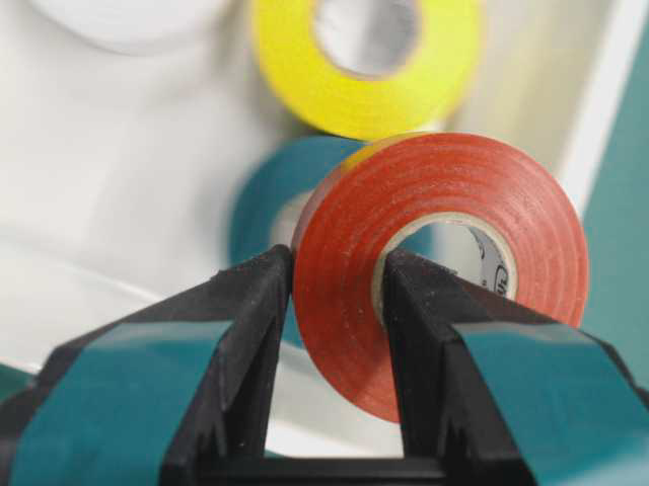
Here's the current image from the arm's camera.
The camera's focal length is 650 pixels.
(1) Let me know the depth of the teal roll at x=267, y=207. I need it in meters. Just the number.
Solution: 0.209
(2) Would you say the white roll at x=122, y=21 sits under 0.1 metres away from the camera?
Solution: nope
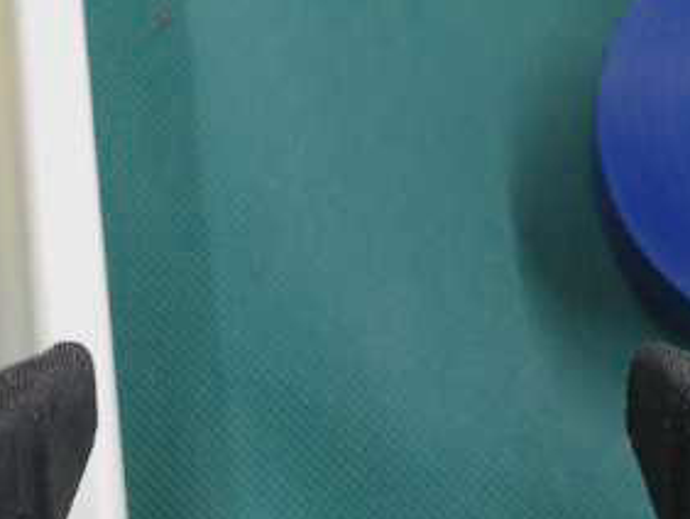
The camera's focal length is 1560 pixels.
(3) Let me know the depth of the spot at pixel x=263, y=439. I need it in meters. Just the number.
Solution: 0.255
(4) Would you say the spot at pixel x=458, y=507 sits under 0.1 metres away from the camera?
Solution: nope
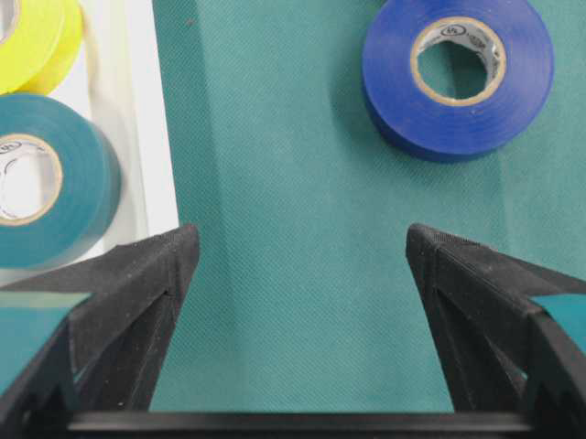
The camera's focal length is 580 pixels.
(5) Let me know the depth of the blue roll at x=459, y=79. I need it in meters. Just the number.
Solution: 0.246
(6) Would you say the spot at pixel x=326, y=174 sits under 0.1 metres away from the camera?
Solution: nope
